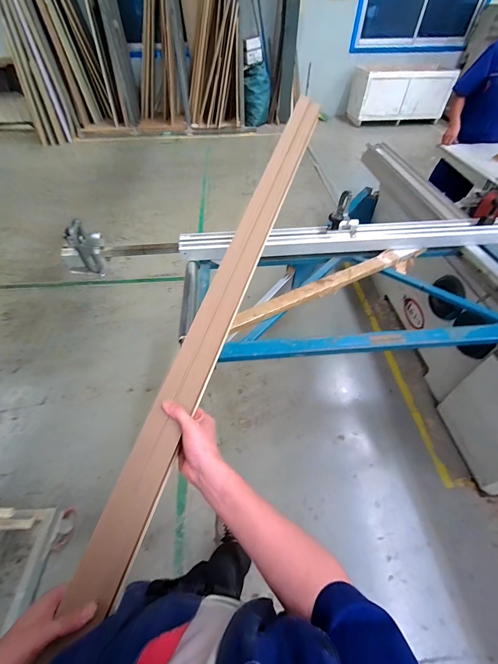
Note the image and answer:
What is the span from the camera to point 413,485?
1.346m

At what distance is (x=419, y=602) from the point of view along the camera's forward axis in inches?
42.85

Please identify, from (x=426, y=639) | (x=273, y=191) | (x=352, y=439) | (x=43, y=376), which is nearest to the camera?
(x=273, y=191)

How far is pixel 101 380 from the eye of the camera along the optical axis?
186.0cm

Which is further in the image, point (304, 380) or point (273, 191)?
point (304, 380)

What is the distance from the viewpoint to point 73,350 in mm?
1935

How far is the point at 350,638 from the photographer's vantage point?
0.882 ft

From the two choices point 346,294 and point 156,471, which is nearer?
point 156,471

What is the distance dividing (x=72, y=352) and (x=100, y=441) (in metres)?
0.665

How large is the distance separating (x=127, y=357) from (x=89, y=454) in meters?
0.635

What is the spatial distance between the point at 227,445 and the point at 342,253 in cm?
113.2

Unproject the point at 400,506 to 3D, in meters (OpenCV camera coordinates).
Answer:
(0.697, 0.807, 1.292)

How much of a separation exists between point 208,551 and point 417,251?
155.6 centimetres

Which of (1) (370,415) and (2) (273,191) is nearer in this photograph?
(2) (273,191)

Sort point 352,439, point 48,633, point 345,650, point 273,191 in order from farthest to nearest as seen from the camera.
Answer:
point 352,439, point 273,191, point 48,633, point 345,650

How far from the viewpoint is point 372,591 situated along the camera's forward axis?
1.120 meters

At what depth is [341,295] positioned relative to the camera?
2061mm

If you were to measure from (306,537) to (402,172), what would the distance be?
234.4 cm

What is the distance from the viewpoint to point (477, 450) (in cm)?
128.2

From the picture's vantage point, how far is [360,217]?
2151 millimetres

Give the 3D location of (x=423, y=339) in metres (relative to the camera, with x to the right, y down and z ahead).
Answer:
(0.569, 0.023, 0.915)

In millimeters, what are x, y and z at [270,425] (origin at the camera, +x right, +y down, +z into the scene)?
(122, 531, 1585)

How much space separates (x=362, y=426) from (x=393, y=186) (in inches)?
67.22
